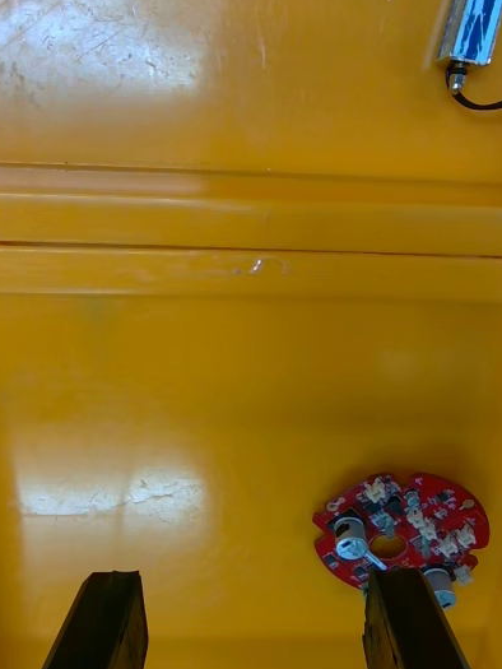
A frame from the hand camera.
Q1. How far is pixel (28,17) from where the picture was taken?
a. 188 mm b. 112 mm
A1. a

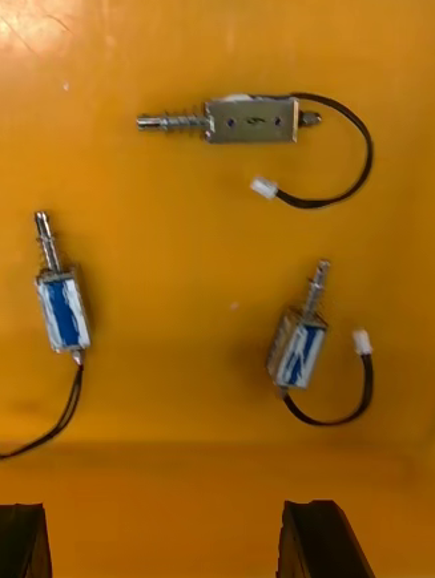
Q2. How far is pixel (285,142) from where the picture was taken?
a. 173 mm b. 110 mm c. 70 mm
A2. a

